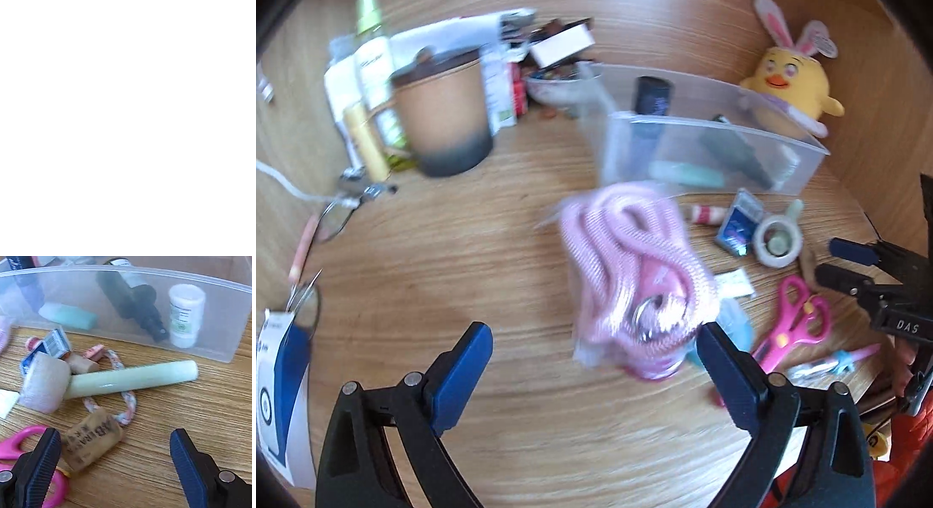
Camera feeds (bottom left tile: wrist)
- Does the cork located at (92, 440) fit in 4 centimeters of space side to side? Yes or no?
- Yes
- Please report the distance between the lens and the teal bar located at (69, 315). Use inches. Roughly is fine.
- 8 inches
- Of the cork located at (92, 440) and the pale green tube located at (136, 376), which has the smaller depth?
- The cork
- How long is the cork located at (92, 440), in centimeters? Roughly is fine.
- 4 centimeters
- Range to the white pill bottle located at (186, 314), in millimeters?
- 149 millimeters
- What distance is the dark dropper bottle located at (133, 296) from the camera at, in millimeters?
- 155 millimeters
